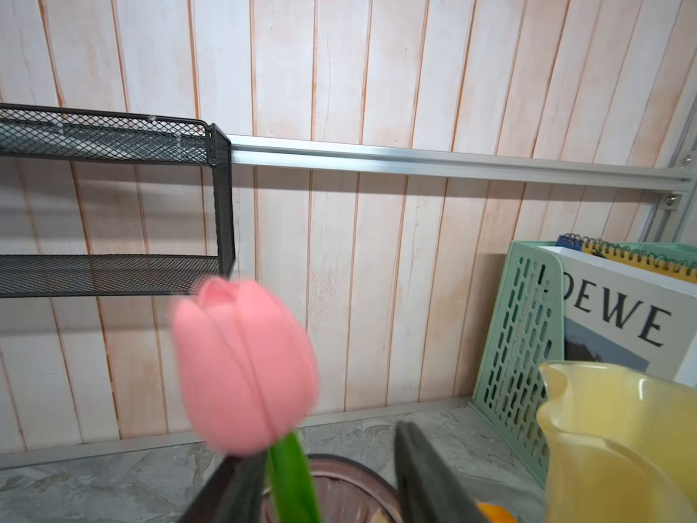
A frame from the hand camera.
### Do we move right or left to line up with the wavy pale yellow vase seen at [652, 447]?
right

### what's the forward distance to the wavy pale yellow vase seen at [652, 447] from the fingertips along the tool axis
0.076 metres

